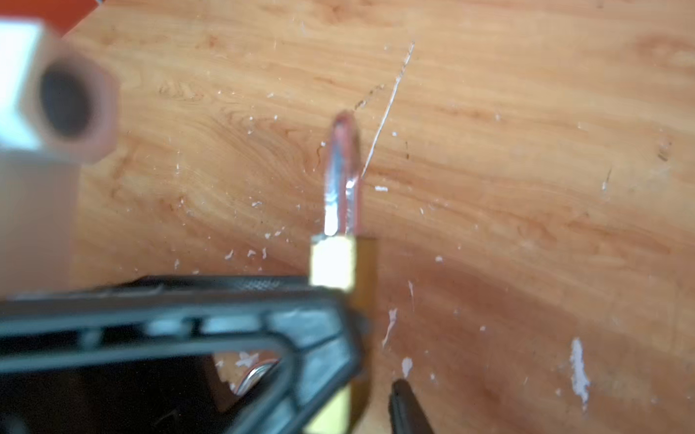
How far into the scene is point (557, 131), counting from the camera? Estimated at 246 millimetres.
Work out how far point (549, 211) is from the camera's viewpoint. I'd estimate 219 millimetres.
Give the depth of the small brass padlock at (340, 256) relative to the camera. Looks like 74 millimetres.
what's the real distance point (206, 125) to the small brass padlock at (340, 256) About 316 millimetres.
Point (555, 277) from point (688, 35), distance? Around 239 millimetres, point to point.
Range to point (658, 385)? 165 millimetres, roughly.
